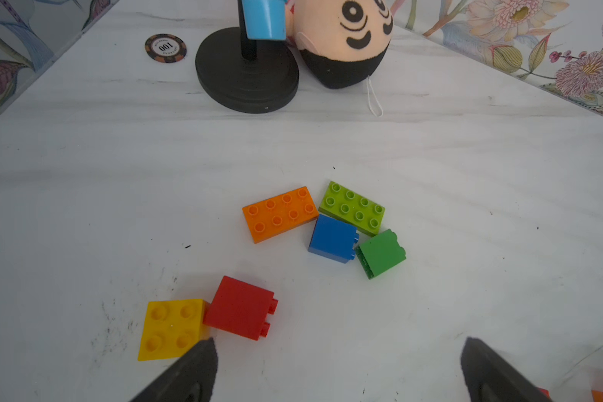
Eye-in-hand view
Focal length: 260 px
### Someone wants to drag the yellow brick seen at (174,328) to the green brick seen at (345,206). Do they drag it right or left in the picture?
Right

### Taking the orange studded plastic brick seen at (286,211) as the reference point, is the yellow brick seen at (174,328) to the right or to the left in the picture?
Left

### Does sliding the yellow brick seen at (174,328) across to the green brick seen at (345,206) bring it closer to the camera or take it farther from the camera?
Farther

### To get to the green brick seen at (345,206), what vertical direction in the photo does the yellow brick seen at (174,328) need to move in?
Up

